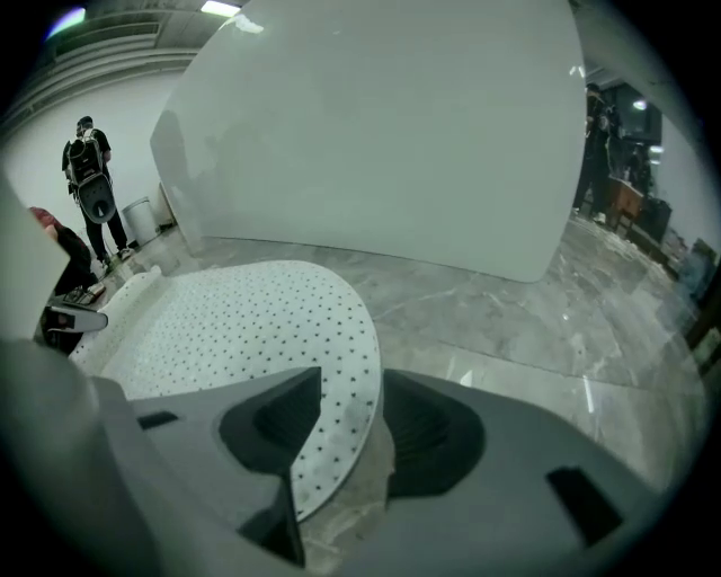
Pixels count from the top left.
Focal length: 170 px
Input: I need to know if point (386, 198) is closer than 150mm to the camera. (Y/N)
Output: N.
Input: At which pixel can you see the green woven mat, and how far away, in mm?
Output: Not in view.
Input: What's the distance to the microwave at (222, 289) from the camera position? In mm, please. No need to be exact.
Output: Microwave not found.
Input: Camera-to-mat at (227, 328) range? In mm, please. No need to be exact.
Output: 176mm.
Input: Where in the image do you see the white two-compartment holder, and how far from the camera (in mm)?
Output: Not in the image.
